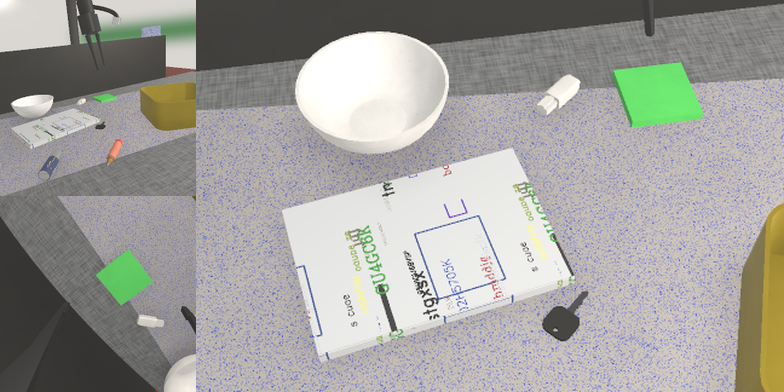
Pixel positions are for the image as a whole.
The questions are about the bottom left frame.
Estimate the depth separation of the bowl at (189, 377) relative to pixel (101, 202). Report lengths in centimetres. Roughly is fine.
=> About 8 centimeters.
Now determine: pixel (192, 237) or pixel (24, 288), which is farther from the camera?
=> Pixel (24, 288).
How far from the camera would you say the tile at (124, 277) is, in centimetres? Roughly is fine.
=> About 25 centimeters.
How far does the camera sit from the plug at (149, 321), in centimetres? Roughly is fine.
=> About 26 centimeters.
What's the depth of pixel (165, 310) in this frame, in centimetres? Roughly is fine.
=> About 27 centimeters.
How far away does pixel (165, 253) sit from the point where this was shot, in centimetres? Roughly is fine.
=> About 24 centimeters.
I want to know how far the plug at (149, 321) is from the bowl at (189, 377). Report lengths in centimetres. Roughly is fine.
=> About 20 centimeters.
